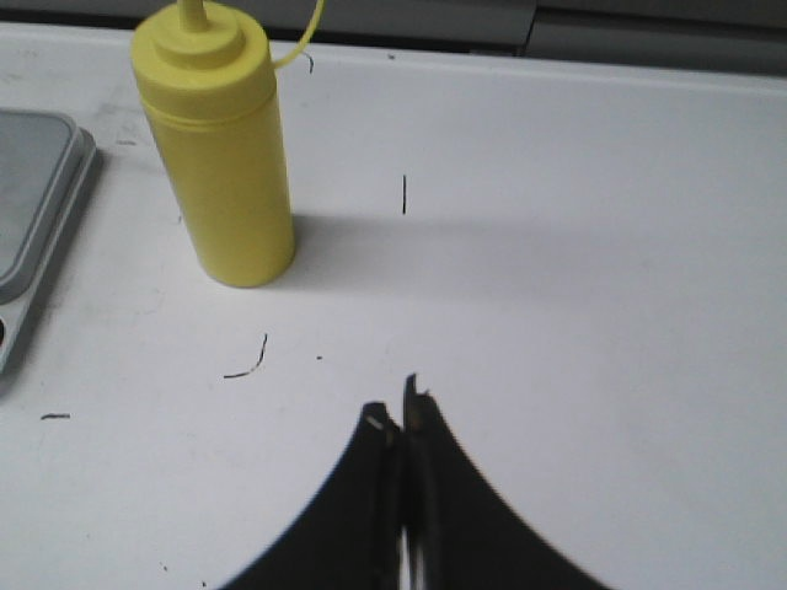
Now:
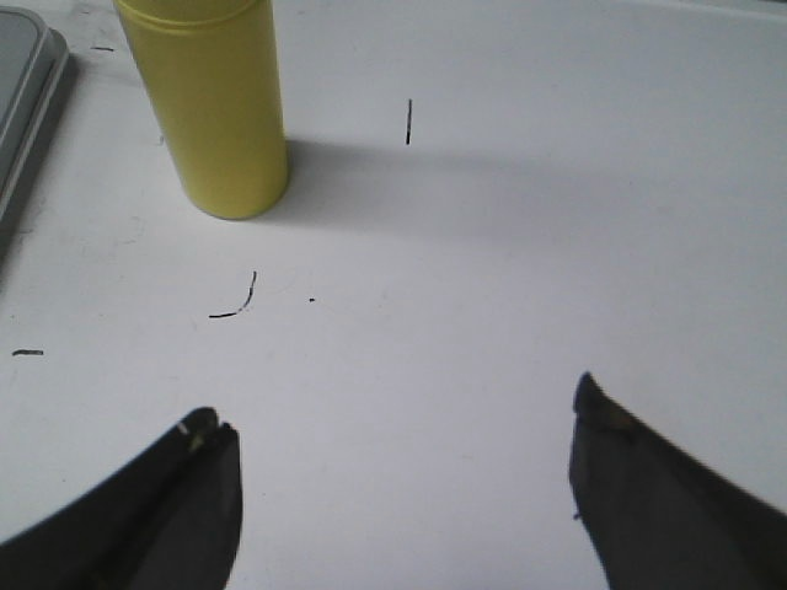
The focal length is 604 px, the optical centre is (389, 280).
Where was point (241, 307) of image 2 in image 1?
[254, 367]
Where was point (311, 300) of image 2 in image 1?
[319, 358]
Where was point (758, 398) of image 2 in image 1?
[746, 437]
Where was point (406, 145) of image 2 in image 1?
[403, 215]
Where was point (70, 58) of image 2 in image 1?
[97, 152]
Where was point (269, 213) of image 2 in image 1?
[279, 280]
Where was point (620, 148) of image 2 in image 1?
[599, 209]
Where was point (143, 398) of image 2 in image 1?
[163, 457]
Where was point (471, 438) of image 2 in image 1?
hidden
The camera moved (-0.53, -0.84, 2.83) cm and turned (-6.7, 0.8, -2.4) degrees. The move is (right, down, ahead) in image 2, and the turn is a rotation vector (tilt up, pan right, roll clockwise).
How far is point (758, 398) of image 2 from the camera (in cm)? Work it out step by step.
Same point in image 1: (746, 437)
Lens distortion: small
With the camera's turn undone = (746, 437) rotated by (6.7, -0.8, 2.4) degrees = (721, 377)
Shift in x = 721 − 758 = -37 px
Pixels from centre = 721 − 389 = 332 px
Depth = (focal length × move right − pixels from centre × move ahead) ÷ shift = (604 × (-0.53) − 332 × 2.83) ÷ (-37) = (-320.12 − 939.56) ÷ (-37) = -1259.68 ÷ (-37) = 34.0 cm
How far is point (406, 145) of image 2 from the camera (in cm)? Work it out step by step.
Same point in image 1: (403, 215)
Lens distortion: small
With the camera's turn undone = (403, 215) rotated by (6.7, -0.8, 2.4) degrees = (399, 143)
Shift in x = 399 − 406 = -7 px, too small to triangulate
Depth by eye ≈ 40.1 cm
